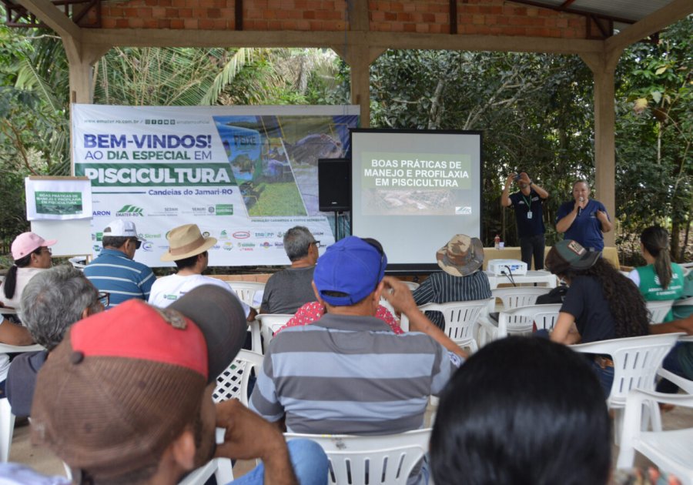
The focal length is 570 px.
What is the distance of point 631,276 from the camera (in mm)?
3025

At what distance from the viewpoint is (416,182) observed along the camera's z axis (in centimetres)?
643

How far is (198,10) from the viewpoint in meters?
6.72

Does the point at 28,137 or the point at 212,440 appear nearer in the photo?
the point at 212,440

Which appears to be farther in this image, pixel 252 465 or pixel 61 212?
pixel 61 212

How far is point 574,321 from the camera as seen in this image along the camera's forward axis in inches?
102

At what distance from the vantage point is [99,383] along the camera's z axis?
2.01 feet

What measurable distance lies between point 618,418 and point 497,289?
147cm

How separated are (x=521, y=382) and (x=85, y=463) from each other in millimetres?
493

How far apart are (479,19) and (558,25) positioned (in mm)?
1028

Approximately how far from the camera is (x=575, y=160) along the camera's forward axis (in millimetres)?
10266

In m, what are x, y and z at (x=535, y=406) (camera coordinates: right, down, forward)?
(0.21, 0.18, 0.62)

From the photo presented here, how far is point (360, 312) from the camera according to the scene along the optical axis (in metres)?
1.69

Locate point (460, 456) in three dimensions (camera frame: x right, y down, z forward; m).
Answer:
(0.13, 0.24, 0.65)

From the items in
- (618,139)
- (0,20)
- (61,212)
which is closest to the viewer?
(61,212)

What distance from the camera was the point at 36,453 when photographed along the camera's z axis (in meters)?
2.76

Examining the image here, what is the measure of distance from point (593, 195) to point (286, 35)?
7.49m

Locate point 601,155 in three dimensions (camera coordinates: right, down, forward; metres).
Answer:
(3.26, -1.12, 7.27)

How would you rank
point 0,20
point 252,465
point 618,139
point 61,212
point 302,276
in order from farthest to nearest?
point 618,139, point 0,20, point 61,212, point 302,276, point 252,465

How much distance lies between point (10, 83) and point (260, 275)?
5.35 m

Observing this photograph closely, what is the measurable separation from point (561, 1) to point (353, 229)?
148 inches

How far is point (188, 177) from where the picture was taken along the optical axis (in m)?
6.66

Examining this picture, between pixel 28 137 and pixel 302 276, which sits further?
pixel 28 137
